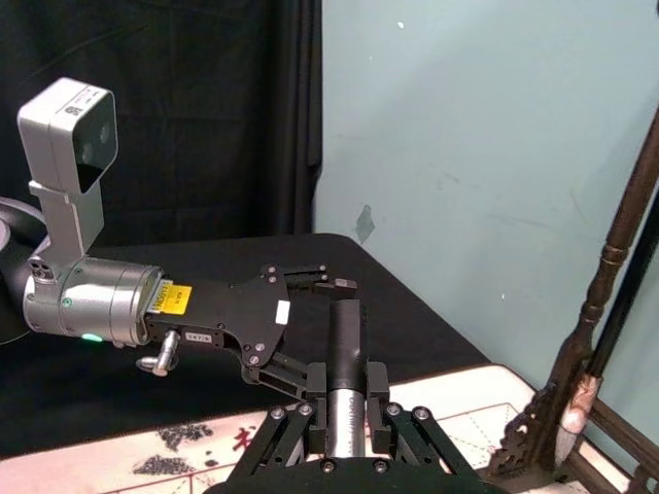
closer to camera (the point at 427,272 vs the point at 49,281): the point at 49,281
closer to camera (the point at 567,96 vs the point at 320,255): the point at 567,96
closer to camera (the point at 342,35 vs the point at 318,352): the point at 318,352
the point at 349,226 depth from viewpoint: 800 mm
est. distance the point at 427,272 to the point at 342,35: 472 mm
